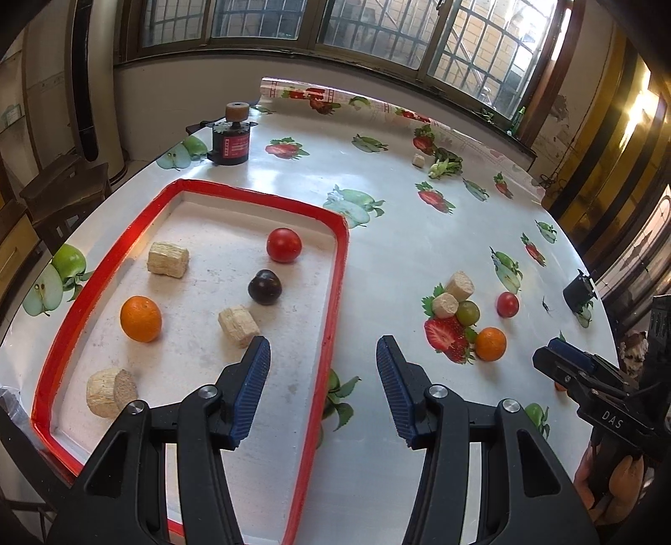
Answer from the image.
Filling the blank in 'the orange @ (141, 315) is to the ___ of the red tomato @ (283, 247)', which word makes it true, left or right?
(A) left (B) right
(A) left

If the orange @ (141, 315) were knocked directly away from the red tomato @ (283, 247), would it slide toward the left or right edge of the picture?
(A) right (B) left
(B) left

